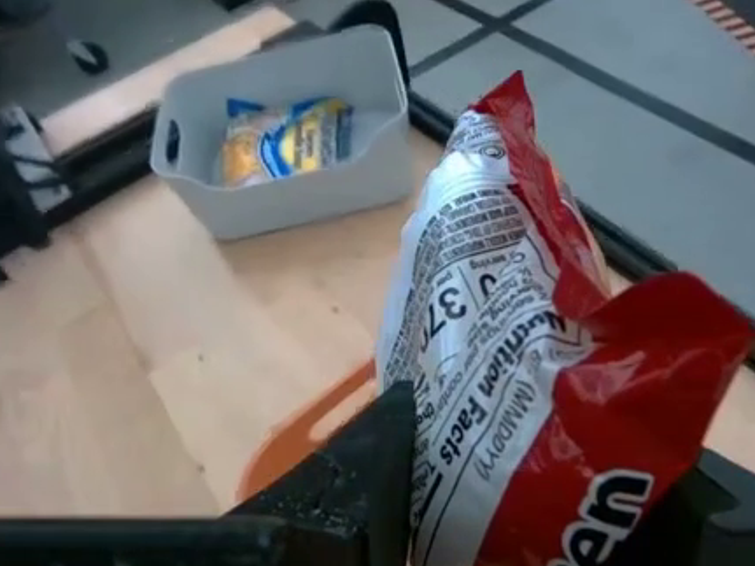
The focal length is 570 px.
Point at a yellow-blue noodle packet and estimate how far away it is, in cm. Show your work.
Pixel: (282, 142)
Edge pixels: (225, 142), (349, 142)
Size in the image = 349 − 225 = 124 px
True size ≈ 10.7 cm
Depth = focal length × true size / size in the image = 570 × 10.7 / 124 = 49.2 cm
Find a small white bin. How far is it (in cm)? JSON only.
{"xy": [338, 65], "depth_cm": 48.7}
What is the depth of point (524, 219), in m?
0.092
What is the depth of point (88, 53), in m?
2.319
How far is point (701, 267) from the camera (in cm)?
138.9
